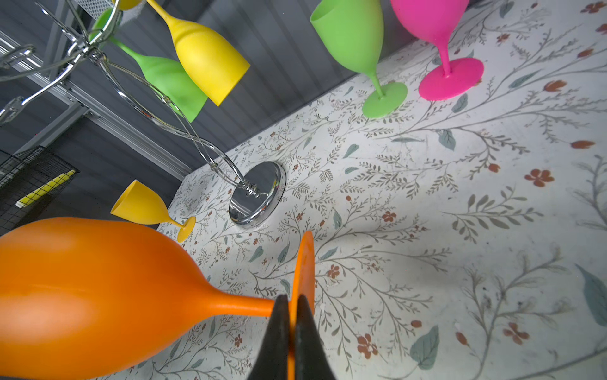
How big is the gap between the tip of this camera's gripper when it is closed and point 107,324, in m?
0.083

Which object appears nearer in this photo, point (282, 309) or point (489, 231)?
point (282, 309)

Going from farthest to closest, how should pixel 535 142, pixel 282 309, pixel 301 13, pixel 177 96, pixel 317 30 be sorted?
pixel 301 13
pixel 177 96
pixel 317 30
pixel 535 142
pixel 282 309

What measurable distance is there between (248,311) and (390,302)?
0.158m

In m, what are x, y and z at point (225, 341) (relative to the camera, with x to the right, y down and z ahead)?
(-0.095, 0.208, 0.303)

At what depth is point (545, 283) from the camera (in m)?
0.153

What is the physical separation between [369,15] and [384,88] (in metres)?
0.144

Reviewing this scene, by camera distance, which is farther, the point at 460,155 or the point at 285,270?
the point at 285,270

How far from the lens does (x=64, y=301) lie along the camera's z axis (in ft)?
0.311

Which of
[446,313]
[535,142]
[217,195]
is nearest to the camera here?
[446,313]

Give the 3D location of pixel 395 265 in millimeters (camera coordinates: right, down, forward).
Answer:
(107, 78, 220)

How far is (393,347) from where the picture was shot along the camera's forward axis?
0.186 metres

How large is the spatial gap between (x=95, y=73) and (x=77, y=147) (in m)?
0.221

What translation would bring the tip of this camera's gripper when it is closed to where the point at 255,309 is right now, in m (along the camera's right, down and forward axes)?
(-0.018, 0.009, 0.014)

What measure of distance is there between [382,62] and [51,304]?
1.726 feet

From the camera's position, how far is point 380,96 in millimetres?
360

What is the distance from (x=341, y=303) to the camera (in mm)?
233

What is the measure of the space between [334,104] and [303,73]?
134 millimetres

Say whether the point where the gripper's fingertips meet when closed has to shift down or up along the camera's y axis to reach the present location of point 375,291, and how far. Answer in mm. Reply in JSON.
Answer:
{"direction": "down", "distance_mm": 52}

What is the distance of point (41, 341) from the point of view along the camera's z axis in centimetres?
9.3

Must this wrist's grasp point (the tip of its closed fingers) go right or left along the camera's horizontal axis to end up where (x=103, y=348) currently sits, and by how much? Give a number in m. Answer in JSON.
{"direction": "left", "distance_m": 0.085}

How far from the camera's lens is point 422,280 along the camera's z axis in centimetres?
19.9

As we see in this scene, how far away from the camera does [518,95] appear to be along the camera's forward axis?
0.763 feet

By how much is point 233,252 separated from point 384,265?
0.910 feet

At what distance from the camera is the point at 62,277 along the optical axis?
0.098 meters

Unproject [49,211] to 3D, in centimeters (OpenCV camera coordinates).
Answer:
(-66.5, 6.8, 58.0)

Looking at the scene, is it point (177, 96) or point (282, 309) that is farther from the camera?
point (177, 96)
